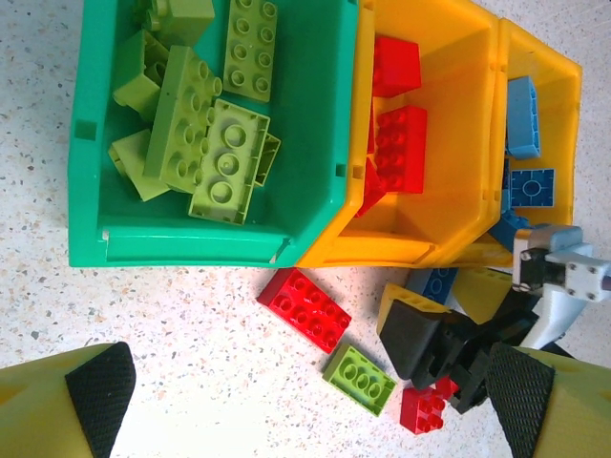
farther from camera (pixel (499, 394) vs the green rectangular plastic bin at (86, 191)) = The green rectangular plastic bin at (86, 191).
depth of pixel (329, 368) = 27.7 cm.
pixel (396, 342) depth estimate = 26.4 cm.
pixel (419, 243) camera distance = 26.9 cm.
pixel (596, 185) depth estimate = 50.3 cm.
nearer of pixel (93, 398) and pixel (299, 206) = Pixel (93, 398).
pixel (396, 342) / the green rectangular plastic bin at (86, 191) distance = 21.6 cm.
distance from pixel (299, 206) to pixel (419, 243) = 10.6 cm.
